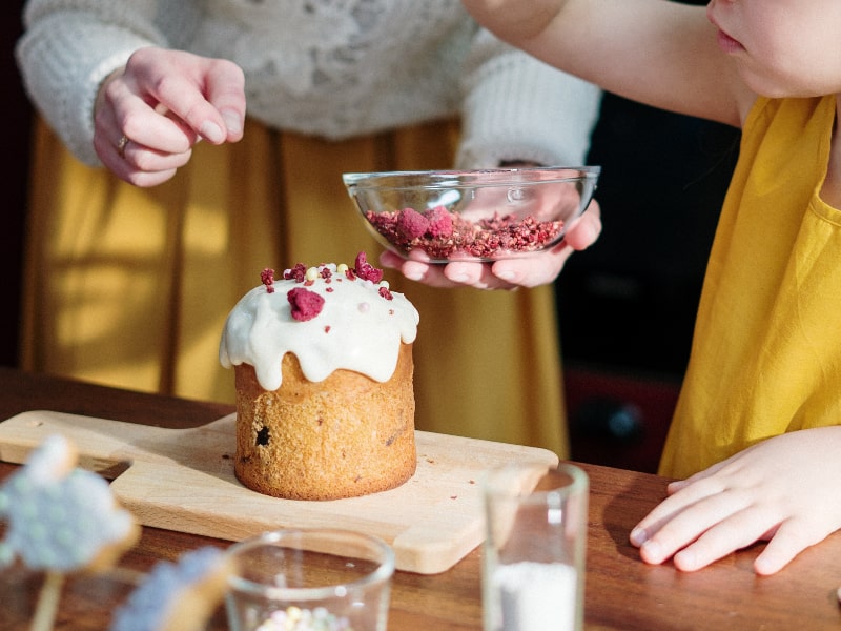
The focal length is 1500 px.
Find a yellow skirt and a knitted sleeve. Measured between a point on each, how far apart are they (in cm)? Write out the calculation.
Yellow skirt: at (219, 247), depth ≈ 120.6 cm
Knitted sleeve: at (522, 109), depth ≈ 106.1 cm
Offset in the image plane ≈ 25.2 cm
Depth offset = 120.6 − 106.1 = 14.5 cm
Total distance = √(offset in the image plane² + depth offset²) = √(25.2² + 14.5²) = 29.1 cm
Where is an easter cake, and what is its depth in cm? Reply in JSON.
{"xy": [323, 383], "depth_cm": 75.7}
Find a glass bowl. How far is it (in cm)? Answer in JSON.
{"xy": [473, 208], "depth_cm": 86.7}
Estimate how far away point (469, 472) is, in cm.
78.6
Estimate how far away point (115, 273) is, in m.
1.224
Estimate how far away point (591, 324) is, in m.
1.647
